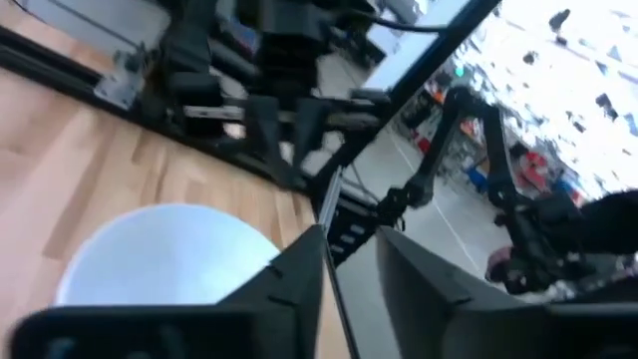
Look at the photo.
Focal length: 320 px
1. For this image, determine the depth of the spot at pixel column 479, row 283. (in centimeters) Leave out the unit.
6.6
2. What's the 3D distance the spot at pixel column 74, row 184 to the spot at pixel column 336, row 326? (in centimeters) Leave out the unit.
41.7
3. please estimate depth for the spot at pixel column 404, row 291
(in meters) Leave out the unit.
0.079
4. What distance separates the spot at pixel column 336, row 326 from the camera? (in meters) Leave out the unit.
0.520
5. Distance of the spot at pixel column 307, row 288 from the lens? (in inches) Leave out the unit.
2.6
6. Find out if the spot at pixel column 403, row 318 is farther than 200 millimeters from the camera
No
